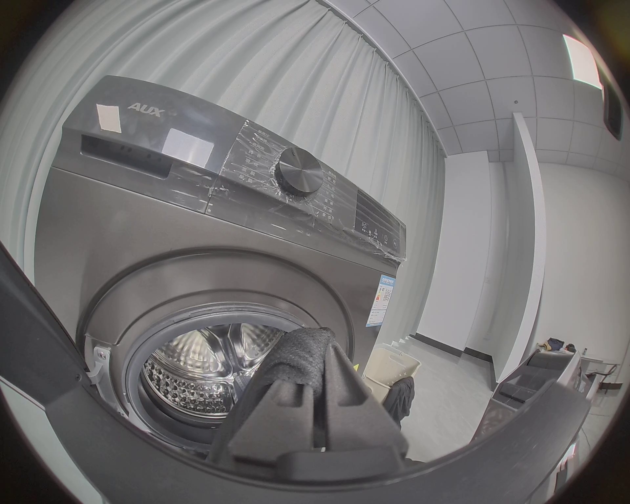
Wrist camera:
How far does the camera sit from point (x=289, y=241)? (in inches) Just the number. 8.0
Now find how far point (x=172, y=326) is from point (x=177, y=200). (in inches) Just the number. 5.2
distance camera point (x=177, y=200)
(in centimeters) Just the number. 13.1
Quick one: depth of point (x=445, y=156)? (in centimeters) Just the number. 216.0
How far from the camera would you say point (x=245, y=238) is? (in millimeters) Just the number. 174
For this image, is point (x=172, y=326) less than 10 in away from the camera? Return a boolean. true
